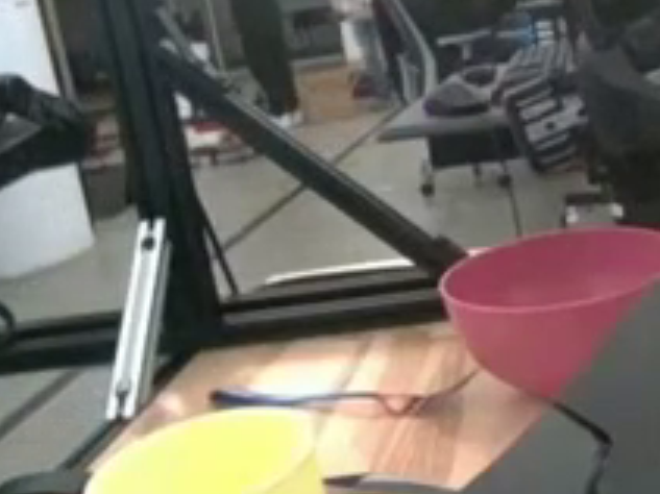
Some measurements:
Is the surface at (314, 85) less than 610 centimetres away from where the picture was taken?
Yes

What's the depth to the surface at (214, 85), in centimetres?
It's 77.2 centimetres away.

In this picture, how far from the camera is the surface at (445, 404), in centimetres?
64.2 centimetres or so.

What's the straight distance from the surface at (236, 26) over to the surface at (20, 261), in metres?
Around 1.189 metres, point to point.

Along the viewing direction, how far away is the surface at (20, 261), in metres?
3.760 metres.

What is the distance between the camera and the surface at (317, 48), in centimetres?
Roughly 432.8 centimetres from the viewpoint.

